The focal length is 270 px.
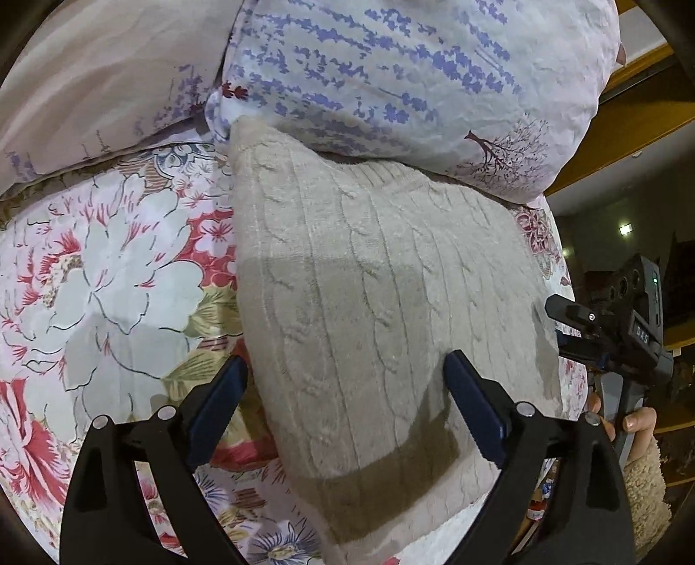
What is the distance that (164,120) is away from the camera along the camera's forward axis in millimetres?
101

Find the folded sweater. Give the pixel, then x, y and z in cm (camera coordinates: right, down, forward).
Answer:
[369,304], at (0.9, 0.8, 10.1)

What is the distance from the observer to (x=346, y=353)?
92mm

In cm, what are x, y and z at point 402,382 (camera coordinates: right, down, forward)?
(2.2, 3.9, 10.0)

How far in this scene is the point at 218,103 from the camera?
111mm

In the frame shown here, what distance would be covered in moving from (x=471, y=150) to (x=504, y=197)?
113 millimetres

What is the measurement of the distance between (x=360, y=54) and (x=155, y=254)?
0.138 m

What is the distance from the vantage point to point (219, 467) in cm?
9.7

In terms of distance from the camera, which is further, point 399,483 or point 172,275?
point 172,275

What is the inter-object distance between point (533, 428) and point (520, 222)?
0.322m

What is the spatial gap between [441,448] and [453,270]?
3.52 inches

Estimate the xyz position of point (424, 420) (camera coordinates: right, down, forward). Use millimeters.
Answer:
(33, 58, 101)

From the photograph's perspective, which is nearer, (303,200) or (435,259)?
(303,200)

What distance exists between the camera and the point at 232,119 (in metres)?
0.113

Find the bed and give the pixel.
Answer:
(109, 270)

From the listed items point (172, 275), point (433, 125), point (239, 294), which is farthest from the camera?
point (433, 125)

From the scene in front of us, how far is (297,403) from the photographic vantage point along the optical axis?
81 mm

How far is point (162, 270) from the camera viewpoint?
10.7cm

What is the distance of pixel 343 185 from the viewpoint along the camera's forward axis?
4.36 inches
